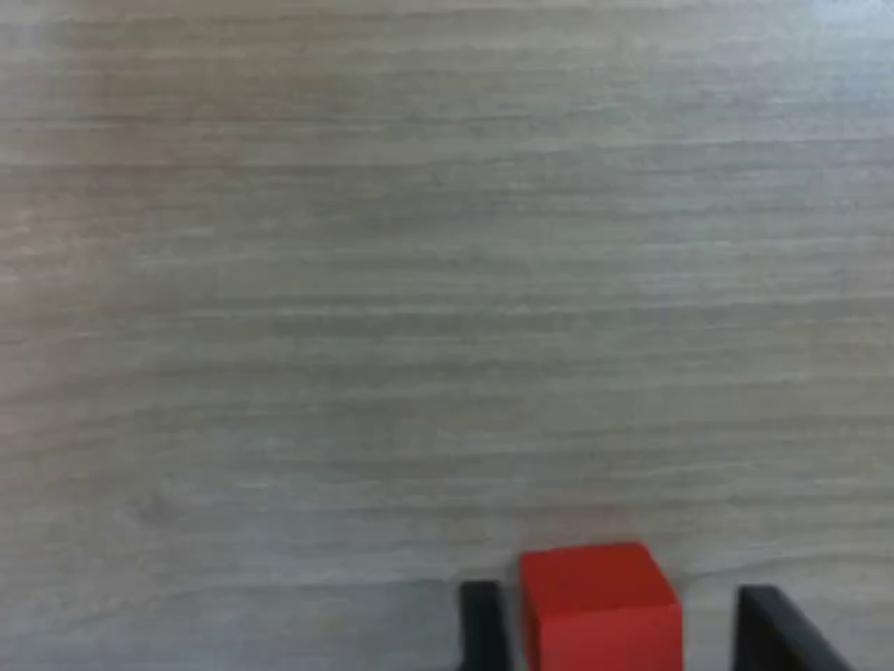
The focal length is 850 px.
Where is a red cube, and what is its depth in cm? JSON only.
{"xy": [604, 611], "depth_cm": 14.6}
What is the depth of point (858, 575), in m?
0.176
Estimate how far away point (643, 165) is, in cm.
15.5
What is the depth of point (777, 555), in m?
0.174
